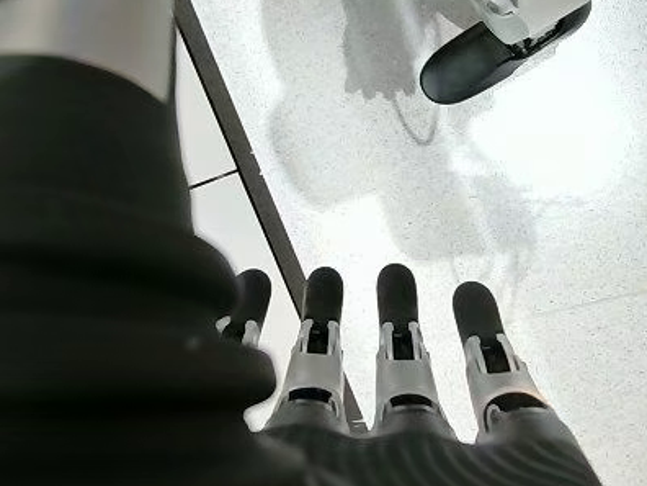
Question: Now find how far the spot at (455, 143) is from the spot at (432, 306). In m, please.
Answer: ~0.201 meters

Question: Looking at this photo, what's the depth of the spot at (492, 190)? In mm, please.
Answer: ~571 millimeters

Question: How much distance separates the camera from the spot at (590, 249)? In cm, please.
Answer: ~56.4 centimeters

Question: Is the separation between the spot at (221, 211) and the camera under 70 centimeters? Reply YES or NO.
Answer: YES

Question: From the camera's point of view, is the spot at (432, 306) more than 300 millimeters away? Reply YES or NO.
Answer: YES

